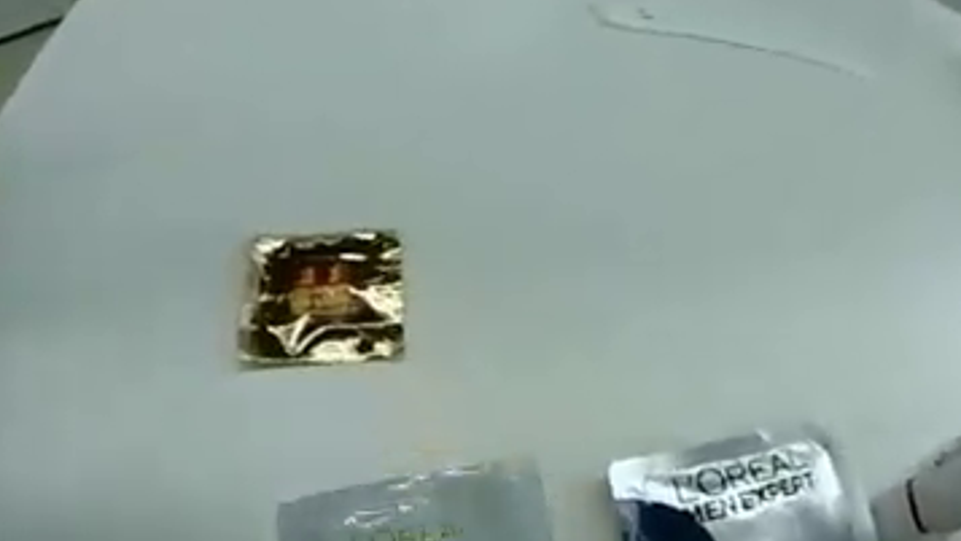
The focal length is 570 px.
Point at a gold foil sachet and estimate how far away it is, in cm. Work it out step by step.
Pixel: (321, 289)
Opposite edges: (248, 298), (402, 298)
Apparent size = 402 - 248 = 154 px
Actual size: about 6.2 cm
Distance from the camera = focal length * actual size / apparent size = 570 * 6.2 / 154 = 22.9 cm
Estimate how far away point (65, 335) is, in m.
0.212
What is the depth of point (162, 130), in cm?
27.5
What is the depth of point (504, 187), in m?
0.256
